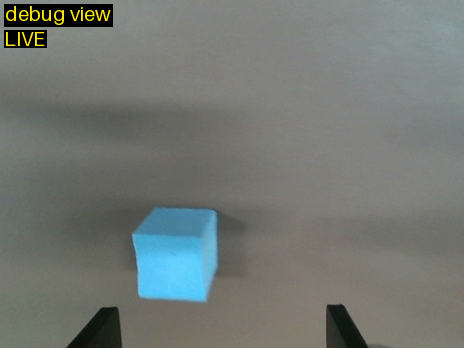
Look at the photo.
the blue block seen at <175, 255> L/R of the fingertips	Left
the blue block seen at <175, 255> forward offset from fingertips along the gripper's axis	4.0 in
